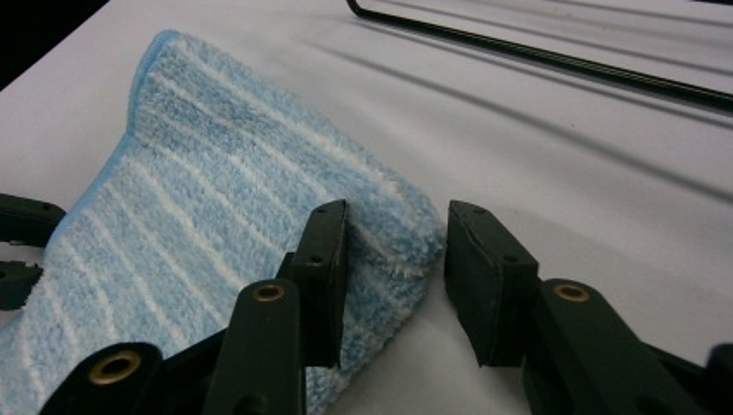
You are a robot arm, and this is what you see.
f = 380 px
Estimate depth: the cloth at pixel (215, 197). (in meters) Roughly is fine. About 0.14 meters.
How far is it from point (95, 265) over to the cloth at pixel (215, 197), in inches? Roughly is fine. About 2 inches.
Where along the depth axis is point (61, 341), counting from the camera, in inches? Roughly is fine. About 5 inches.
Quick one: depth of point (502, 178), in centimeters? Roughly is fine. About 12 centimeters.
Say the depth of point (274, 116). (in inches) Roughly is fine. About 5 inches.
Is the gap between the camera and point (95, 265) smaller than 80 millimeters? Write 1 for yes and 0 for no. 0
